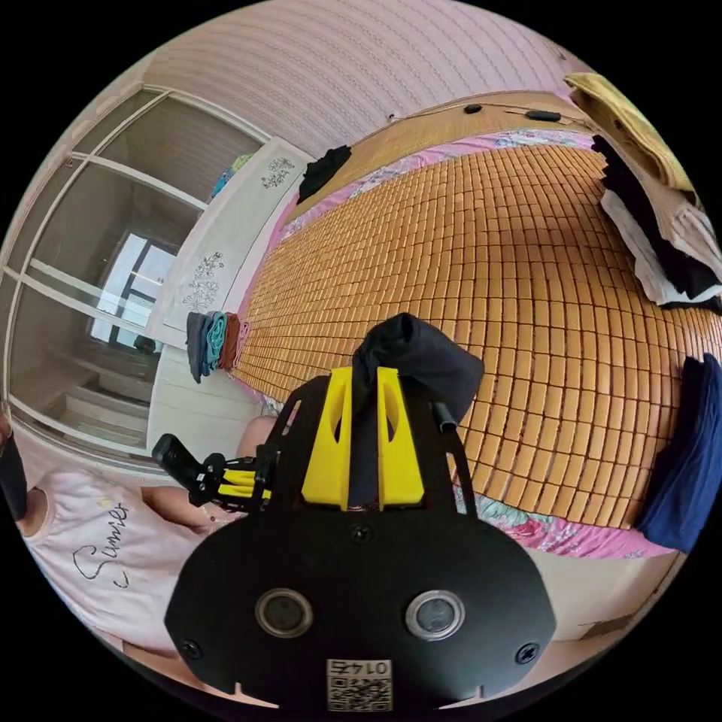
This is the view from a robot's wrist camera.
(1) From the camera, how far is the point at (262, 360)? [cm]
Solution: The depth is 62.3 cm.
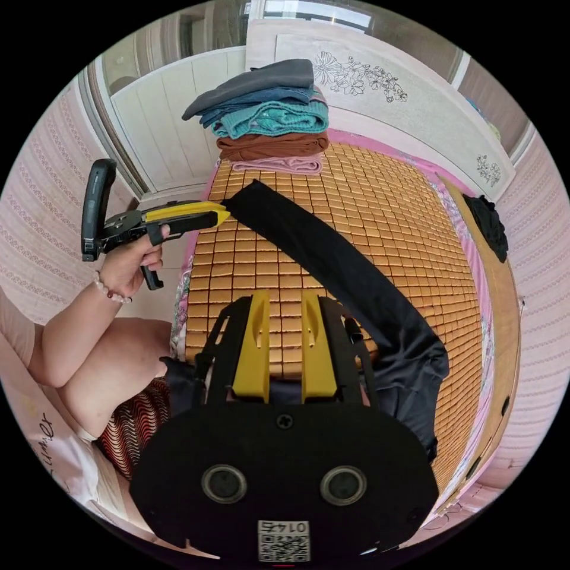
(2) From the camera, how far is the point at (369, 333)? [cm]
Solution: The depth is 26.6 cm.
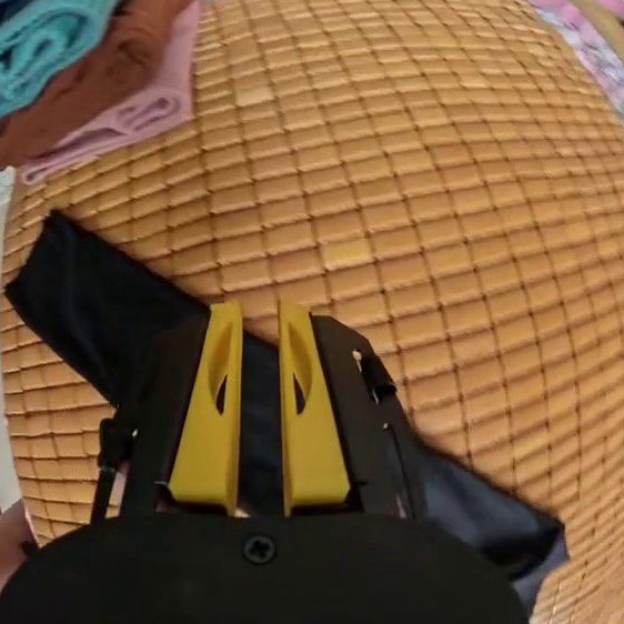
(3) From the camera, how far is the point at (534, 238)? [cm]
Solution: The depth is 22.6 cm.
